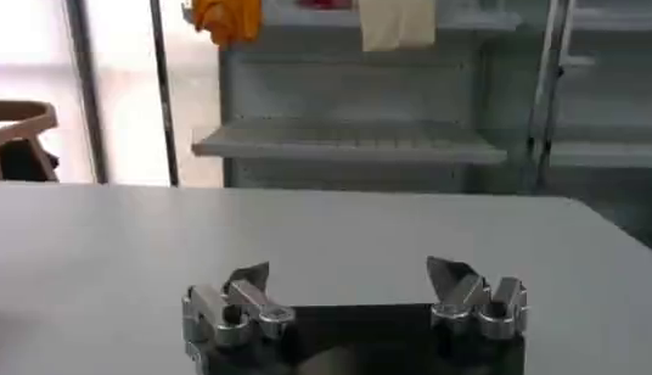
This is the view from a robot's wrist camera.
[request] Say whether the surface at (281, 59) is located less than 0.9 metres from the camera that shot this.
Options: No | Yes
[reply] No
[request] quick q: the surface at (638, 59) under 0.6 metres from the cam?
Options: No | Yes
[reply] No
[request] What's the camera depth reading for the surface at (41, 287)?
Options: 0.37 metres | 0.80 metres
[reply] 0.37 metres
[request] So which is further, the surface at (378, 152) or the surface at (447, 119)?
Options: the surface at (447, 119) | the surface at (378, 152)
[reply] the surface at (447, 119)
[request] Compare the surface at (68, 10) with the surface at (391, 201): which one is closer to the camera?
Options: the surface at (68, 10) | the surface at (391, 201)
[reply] the surface at (391, 201)
